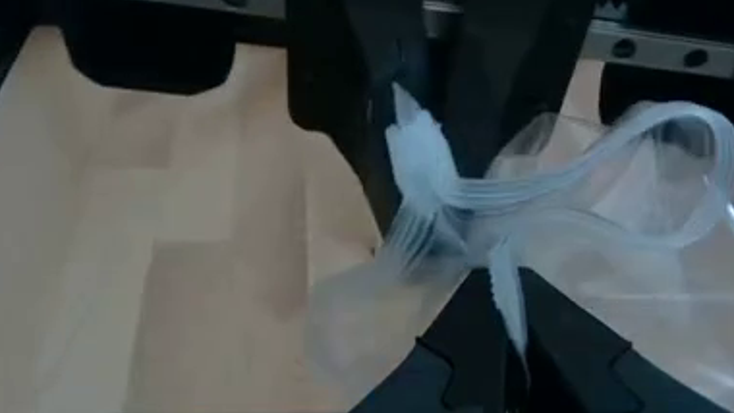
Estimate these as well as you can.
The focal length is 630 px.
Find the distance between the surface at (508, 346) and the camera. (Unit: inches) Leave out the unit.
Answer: 3.0
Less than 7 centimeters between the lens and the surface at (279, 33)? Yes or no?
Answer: no
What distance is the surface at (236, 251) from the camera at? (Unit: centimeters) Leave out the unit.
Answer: 37.5
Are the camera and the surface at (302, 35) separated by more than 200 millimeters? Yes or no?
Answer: no
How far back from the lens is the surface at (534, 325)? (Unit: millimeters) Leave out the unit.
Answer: 80
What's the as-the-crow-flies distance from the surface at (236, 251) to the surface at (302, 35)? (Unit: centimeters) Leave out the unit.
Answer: 24.1
